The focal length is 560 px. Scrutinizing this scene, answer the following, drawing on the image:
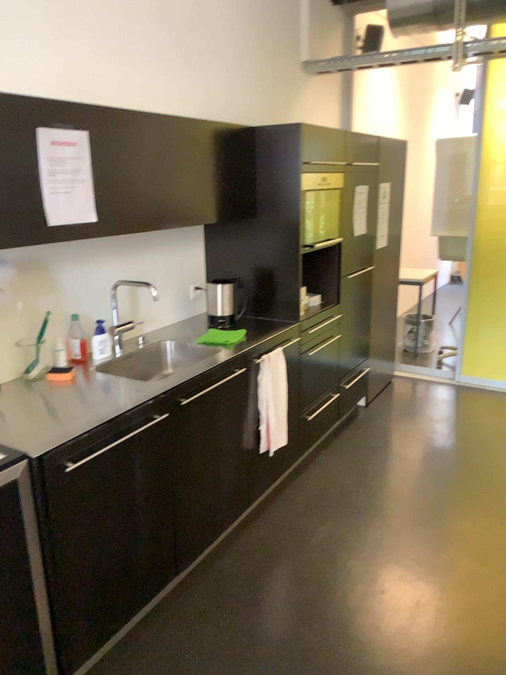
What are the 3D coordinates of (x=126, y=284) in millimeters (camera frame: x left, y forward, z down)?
(601, 2680, -217)

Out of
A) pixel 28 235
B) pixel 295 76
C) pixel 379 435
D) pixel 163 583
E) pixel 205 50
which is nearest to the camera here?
pixel 28 235

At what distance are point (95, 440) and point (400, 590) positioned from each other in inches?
55.1

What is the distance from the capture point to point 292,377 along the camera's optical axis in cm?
305

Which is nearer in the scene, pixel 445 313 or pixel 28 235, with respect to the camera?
pixel 28 235

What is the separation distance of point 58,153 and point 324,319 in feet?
6.26

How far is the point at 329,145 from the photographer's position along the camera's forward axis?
3115mm

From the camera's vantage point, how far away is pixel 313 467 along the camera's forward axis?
128 inches

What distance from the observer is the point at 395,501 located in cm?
288

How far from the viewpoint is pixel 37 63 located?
208cm

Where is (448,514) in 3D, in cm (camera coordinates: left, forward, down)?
(-97, 276, 91)

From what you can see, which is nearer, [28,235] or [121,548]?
[28,235]

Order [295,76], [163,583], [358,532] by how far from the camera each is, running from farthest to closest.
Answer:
1. [295,76]
2. [358,532]
3. [163,583]

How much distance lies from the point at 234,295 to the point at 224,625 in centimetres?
157

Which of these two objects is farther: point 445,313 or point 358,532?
point 445,313

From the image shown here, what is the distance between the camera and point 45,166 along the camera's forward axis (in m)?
1.76

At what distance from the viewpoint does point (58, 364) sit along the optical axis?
2279mm

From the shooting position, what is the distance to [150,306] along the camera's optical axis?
2.86 m

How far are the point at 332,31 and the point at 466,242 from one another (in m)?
1.92

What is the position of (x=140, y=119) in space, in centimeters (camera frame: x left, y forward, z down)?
(42, 211, -80)

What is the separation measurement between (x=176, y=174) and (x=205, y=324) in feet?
2.80

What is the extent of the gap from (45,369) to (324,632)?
4.80 feet

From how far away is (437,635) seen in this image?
204 centimetres
